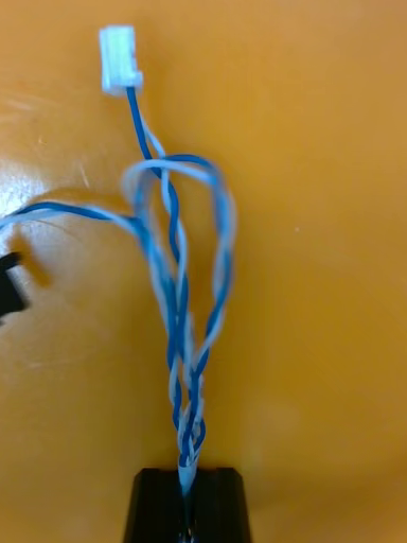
**Question:** Please report the distance between the lens and the spot at pixel 211,286. Answer in a sentence.
**Answer:** The spot at pixel 211,286 lies at roughly 7.9 centimeters from the camera.

**Question:** Estimate the camera's range to the spot at pixel 384,104. Answer in a sentence.
**Answer:** The distance between the lens and the spot at pixel 384,104 is 6.4 centimeters.

**Question:** Not the pixel distance, the real one: how far is the spot at pixel 384,104 from the spot at pixel 211,286? Answer in a sentence.
**Answer:** Measured point to point, the spot at pixel 384,104 and the spot at pixel 211,286 are 4.1 centimeters apart.

